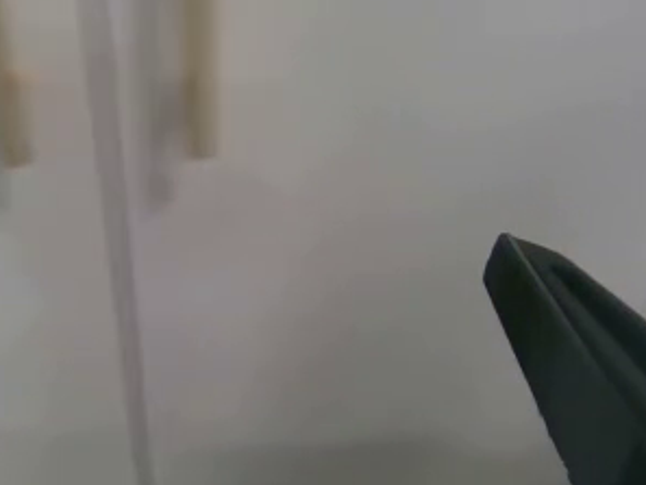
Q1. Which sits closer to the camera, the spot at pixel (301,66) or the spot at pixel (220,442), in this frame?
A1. The spot at pixel (301,66).

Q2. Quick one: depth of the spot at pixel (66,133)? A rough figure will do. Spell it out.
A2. Thirty-one centimetres.

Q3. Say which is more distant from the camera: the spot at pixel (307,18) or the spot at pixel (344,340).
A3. The spot at pixel (344,340).

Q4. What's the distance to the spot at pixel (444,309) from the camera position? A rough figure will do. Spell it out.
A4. Forty-five centimetres.

